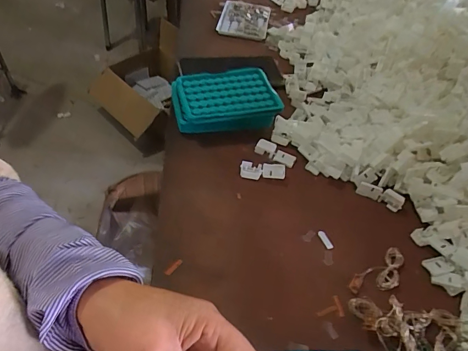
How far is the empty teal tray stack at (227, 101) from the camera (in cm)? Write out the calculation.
Edge pixels: (172, 106), (279, 96)
True size ≈ 15.5 cm
Size in pixels = √((279 - 172)² + (106 - 96)²) = 107 px
Focal length ≈ 360 px
Distance = focal length × true size / size in pixels = 360 × 15.5 / 107 = 52.1 cm
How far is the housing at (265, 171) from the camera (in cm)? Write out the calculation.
Edge pixels: (239, 169), (285, 173)
True size ≈ 5.9 cm
Size in pixels = √((285 - 239)² + (173 - 169)²) = 46 px
Distance = focal length × true size / size in pixels = 360 × 5.9 / 46 = 46.2 cm
